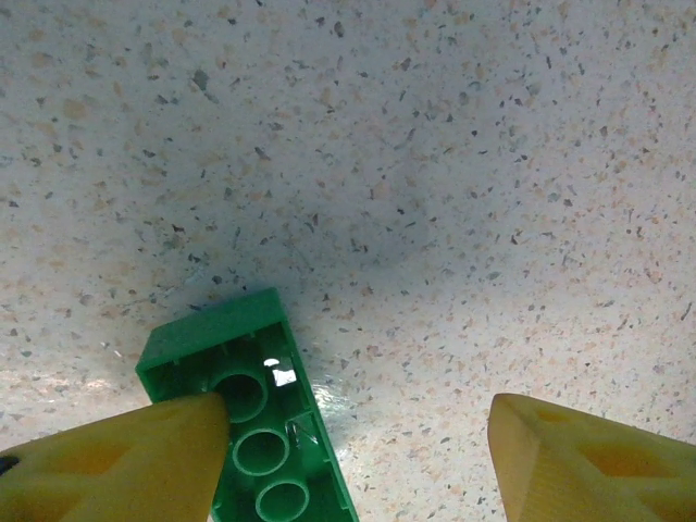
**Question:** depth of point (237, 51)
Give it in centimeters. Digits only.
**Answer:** 9.6

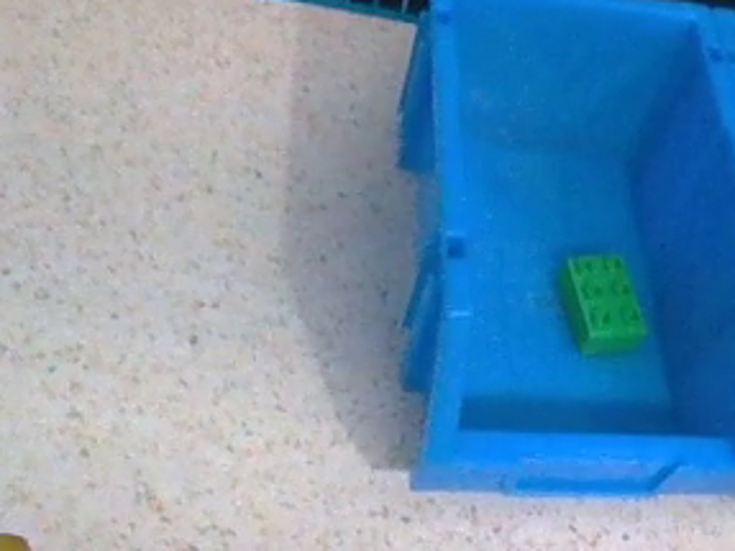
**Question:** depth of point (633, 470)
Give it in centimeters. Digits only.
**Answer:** 42.6

